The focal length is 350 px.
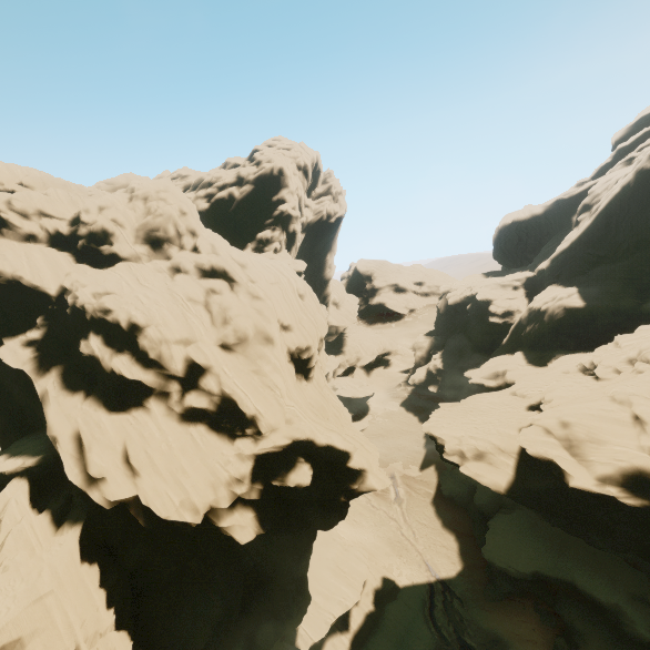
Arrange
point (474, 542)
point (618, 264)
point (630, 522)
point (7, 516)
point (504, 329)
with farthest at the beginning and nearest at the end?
point (504, 329), point (618, 264), point (474, 542), point (630, 522), point (7, 516)

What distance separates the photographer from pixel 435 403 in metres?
61.5

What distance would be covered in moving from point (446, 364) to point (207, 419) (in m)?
46.7

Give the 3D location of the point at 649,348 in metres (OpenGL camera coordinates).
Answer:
(29.11, -2.18, -32.09)

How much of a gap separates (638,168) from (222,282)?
5613 cm

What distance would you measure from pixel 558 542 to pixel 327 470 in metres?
25.9

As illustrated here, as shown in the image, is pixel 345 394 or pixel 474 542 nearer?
pixel 474 542

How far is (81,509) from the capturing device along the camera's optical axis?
21.8 metres

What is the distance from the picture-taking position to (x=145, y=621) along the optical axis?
21247 mm

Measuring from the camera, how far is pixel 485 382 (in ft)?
160

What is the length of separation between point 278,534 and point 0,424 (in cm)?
2429

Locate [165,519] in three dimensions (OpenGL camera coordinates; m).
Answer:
(-10.04, -12.29, -21.89)

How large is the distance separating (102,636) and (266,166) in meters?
50.2

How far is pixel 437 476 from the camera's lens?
162 ft

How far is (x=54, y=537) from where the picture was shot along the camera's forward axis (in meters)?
20.6

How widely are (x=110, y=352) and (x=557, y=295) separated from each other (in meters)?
53.2

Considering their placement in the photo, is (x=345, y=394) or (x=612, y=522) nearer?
(x=612, y=522)

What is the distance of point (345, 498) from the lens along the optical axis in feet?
83.1

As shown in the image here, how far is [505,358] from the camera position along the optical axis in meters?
51.3

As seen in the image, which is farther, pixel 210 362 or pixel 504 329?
pixel 504 329

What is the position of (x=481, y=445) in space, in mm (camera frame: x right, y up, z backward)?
(13832, -10649, -31122)

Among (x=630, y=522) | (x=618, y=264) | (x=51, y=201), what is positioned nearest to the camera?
(x=630, y=522)

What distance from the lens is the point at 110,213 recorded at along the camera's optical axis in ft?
119
